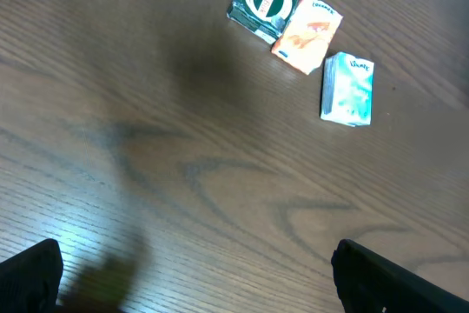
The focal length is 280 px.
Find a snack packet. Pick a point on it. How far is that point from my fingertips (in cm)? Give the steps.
Where the fingertips would meet: pixel (191, 257), depth ≈ 9.5 cm
Snack packet: pixel (300, 48), depth ≈ 30.1 cm
Forward = object depth - fingertip depth = 30.1 - 9.5 = 20.6 cm
Right of the fingertips ≈ 11.4 cm
Down from the fingertips ≈ -15.1 cm
Distance = √(forward² + right² + down²) = √(20.6² + 11.4² + (-15.1)²) = 28.0 cm
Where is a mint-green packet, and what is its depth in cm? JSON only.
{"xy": [263, 16], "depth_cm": 29.0}
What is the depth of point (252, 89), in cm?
30.9
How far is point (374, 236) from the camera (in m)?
0.340
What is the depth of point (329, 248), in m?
0.323
